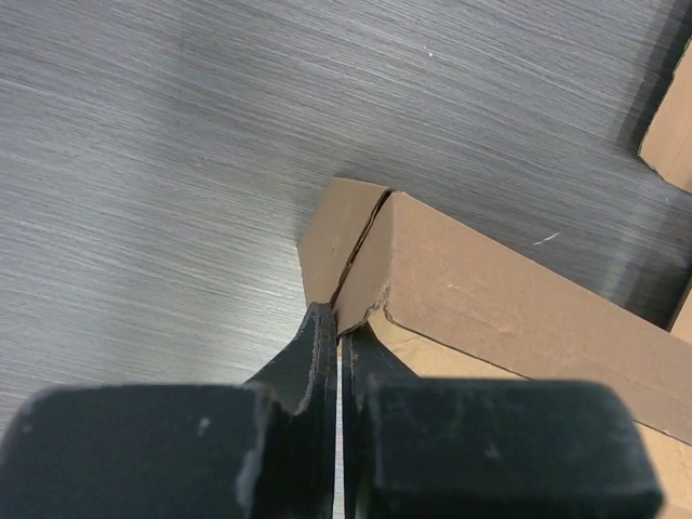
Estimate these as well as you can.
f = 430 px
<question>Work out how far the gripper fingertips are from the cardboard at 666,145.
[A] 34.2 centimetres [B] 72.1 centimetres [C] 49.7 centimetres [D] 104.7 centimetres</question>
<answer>A</answer>
